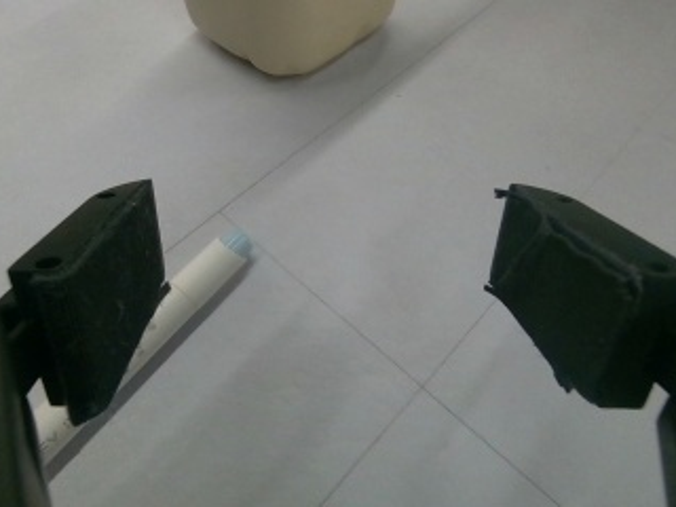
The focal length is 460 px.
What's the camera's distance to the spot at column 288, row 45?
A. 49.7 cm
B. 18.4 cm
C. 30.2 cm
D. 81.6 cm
B. 18.4 cm
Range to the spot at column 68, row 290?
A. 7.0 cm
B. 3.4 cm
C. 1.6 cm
A. 7.0 cm
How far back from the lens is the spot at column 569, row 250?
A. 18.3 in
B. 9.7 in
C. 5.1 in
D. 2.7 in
D. 2.7 in
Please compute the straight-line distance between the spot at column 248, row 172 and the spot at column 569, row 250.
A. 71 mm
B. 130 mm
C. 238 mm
B. 130 mm
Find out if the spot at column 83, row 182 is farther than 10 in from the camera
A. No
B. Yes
A. No
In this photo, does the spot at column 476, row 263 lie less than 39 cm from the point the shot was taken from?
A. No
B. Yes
B. Yes
